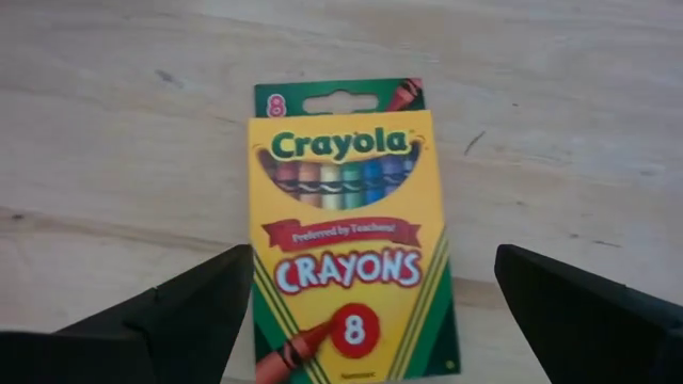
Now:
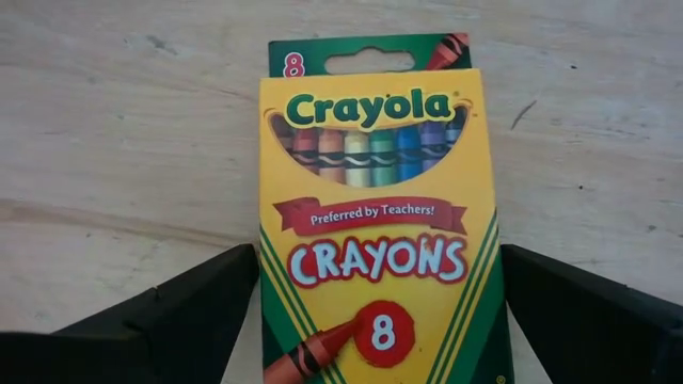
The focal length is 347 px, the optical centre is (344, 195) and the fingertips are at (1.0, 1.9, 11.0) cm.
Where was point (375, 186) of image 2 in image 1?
[345, 208]
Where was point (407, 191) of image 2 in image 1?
[372, 212]
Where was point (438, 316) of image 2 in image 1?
[398, 314]
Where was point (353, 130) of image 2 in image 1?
[327, 162]
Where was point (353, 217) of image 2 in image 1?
[328, 234]
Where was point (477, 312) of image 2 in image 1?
[431, 310]
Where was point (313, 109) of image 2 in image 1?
[293, 145]
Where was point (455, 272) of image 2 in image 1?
[412, 278]
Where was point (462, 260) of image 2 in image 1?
[417, 268]
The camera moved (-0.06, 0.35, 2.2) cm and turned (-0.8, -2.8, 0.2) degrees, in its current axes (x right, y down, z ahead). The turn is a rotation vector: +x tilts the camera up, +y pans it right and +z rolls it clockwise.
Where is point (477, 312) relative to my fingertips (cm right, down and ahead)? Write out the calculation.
Same point in image 1: (431, 310)
Lens distortion: small
With the camera's turn undone = (431, 310) rotated by (0.8, 2.8, -0.2) degrees = (449, 306)
Disparity in x = 449 - 477 = -28 px
Pixels from centre = 449 - 344 = 105 px
Depth = (focal length * move right - pixels from centre * move ahead) / disparity = (347 * (-0.06) - 105 * 2.2) / (-28) = (-20.82 - 231) / (-28) = -251.82 / (-28) = 9.0 cm
Right of the camera = (x - centre x) * depth / focal length = (477 - 344) * 9.0 / 347 = 3.4 cm
Down from the camera = (y - centre y) * depth / focal length = (312 - 195) * 9.0 / 347 = 3.0 cm
From the fingertips = (right, down, depth) - fingertips = (3.4, 3.0, 9.0) - (1.0, 1.9, 11.0) = (2.4, 1.1, -2.0) cm
Would closing now pinch that exact spot? maybe
